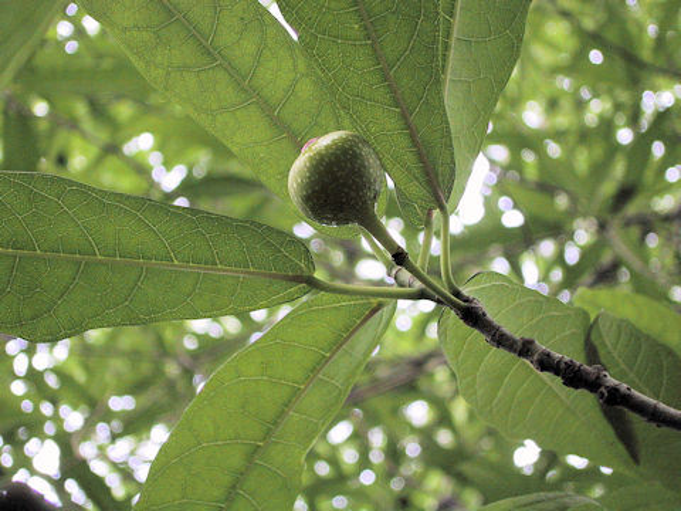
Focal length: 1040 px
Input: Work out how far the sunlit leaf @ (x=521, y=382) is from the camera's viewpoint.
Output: approx. 280 mm
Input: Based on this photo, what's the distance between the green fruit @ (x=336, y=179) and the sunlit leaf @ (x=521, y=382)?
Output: approx. 86 mm
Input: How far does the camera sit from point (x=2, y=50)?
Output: approx. 237 mm
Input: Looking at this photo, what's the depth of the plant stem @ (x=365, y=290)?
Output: approx. 244 mm
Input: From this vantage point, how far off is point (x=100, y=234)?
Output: approx. 238 mm
